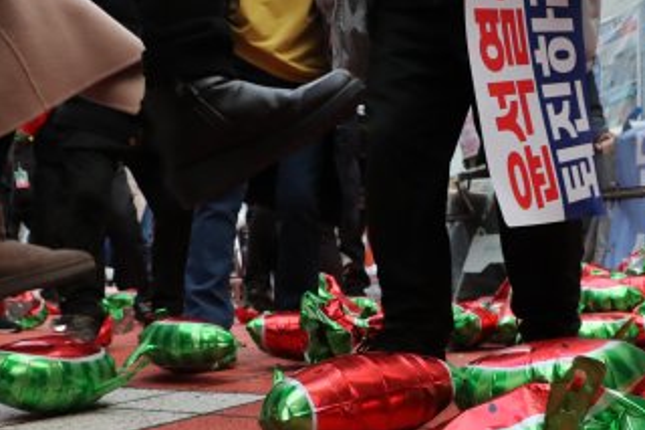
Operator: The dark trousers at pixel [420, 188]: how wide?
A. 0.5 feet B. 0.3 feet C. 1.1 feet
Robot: C.
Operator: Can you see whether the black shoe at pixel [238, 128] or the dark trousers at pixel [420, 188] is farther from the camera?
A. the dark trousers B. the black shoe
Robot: A.
